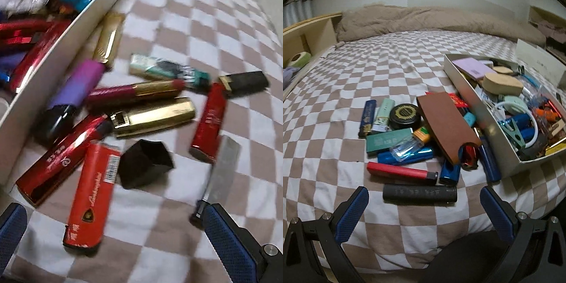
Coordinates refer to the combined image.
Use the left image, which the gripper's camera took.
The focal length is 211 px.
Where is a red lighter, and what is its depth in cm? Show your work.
Location: (90, 197)
Endpoints: (75, 193), (110, 201)
Size in pixels = √((110 − 75)² + (201 − 193)²) = 36 px
True size ≈ 2.3 cm
Depth = focal length × true size ÷ size in pixels = 211 × 2.3 ÷ 36 = 13.5 cm
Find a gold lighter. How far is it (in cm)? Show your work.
Location: (155, 117)
Endpoints: (150, 104), (156, 131)
Size in pixels = √((156 − 150)² + (131 − 104)²) = 28 px
True size ≈ 2.2 cm
Depth = focal length × true size ÷ size in pixels = 211 × 2.2 ÷ 28 = 16.6 cm
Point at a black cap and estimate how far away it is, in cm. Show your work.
Location: (144, 163)
Endpoints: (119, 179), (166, 148)
Size in pixels = √((166 − 119)² + (179 − 148)²) = 56 px
True size ≈ 3.8 cm
Depth = focal length × true size ÷ size in pixels = 211 × 3.8 ÷ 56 = 14.3 cm
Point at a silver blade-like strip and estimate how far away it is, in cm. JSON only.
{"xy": [223, 173], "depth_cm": 14.8}
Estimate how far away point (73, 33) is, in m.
0.147
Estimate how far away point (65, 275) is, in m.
0.120
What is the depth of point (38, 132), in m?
0.144
